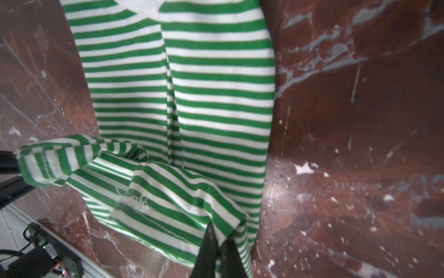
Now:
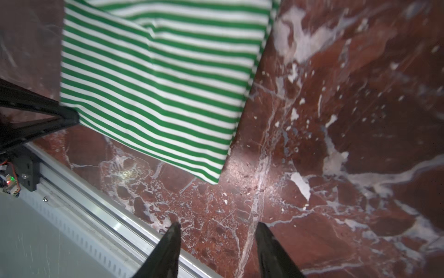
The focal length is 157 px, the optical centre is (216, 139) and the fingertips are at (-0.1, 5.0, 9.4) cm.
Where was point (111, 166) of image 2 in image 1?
[127, 270]
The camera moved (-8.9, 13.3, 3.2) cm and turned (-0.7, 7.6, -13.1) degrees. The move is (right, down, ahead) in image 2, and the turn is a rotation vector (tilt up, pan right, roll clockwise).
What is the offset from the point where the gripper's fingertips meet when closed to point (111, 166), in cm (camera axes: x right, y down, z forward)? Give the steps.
Same point in image 1: (127, 270)
Lens distortion: small, but non-square pixels can throw off triangulation
Depth by eye ≈ 22.0 cm
Right of the camera ≈ -14.7 cm
Down from the camera ≈ 3.5 cm
Offset = (right, down, depth) − fingertips = (-14.7, 3.5, 22.0) − (-0.1, 5.0, 9.4) = (-14.6, -1.5, 12.6) cm
Between the fingers? no
